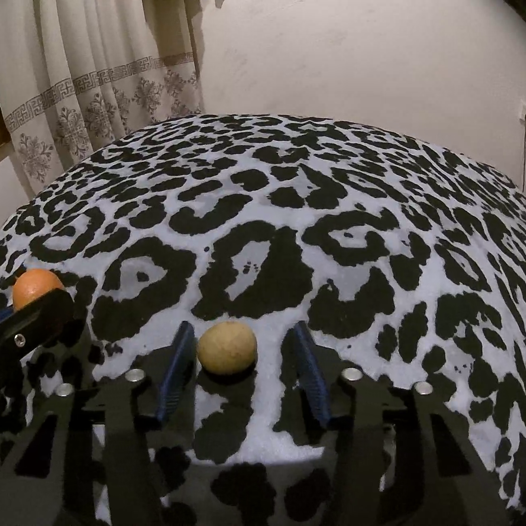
Q1. Quick one: depth of the round tan-brown fruit at <227, 349>? Report lengths in cm. Leave out the unit.
A1. 10.4

Q2. What would you say the width of the round tan-brown fruit at <227, 349> is? Report lengths in cm. Leave out the unit.
A2. 2.7

